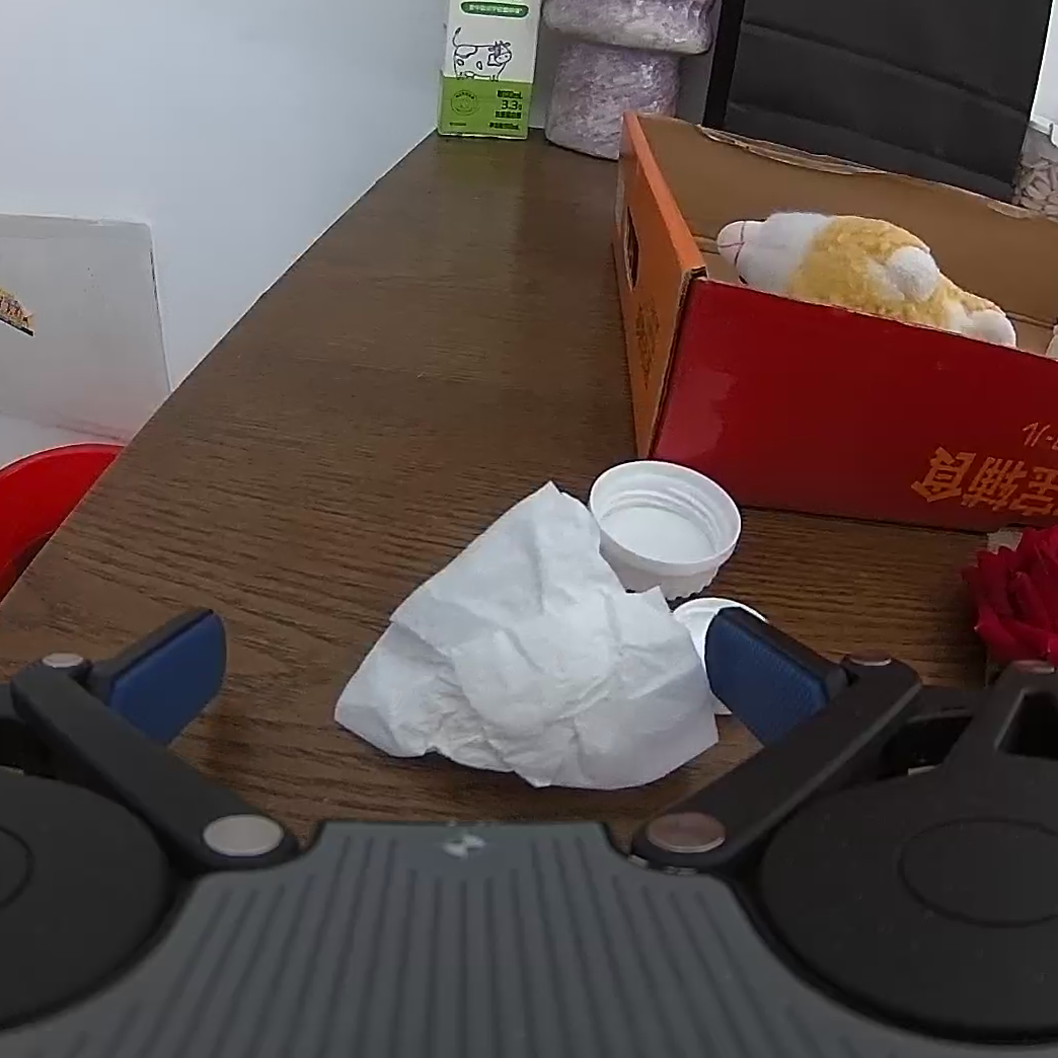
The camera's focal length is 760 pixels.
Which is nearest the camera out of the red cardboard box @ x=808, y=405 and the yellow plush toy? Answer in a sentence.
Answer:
Looking at the red cardboard box @ x=808, y=405 and the yellow plush toy, the camera sits closer to the red cardboard box.
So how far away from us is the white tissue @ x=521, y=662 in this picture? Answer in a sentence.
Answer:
From where the picture was taken, the white tissue @ x=521, y=662 is about 139 millimeters away.
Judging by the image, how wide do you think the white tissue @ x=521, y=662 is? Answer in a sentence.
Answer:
A gripper closing on the white tissue @ x=521, y=662 needs an opening of about 52 millimeters.
